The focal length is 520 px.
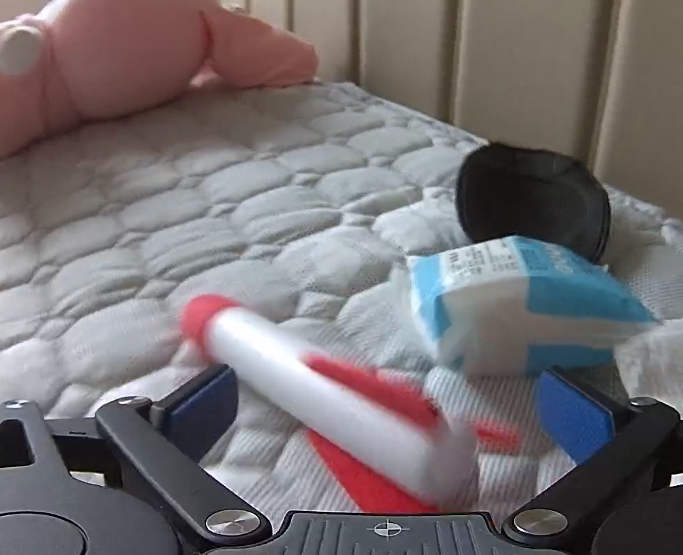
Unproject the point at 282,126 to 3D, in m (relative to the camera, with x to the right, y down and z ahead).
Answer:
(-0.062, -0.154, 0.519)

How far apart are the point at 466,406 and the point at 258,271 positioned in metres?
0.153

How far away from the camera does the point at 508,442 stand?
0.200 m

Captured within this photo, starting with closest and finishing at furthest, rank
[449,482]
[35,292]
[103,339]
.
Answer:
[449,482]
[103,339]
[35,292]

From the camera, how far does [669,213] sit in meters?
0.356

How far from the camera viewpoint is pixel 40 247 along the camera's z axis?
1.184 feet

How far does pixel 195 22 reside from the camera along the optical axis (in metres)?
0.556

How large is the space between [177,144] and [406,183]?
248 mm

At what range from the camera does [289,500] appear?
0.614 feet

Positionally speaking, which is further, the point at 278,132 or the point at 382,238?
the point at 278,132

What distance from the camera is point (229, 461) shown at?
0.671ft

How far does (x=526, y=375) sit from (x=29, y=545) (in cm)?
21.2

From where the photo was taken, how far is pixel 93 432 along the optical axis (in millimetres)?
89

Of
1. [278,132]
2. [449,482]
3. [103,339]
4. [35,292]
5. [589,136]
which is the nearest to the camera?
[449,482]

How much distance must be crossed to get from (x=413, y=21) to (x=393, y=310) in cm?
40.6

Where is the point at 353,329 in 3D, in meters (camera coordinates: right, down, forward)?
(0.006, 0.026, 0.268)

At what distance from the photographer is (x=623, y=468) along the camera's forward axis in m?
0.070

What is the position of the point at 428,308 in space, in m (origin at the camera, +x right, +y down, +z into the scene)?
(0.035, 0.013, 0.212)

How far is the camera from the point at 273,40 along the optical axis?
2.065 ft

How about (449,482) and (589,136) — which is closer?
(449,482)

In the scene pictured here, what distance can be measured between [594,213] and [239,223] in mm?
238

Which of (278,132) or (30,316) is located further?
(278,132)

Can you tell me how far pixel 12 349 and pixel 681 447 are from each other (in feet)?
1.048
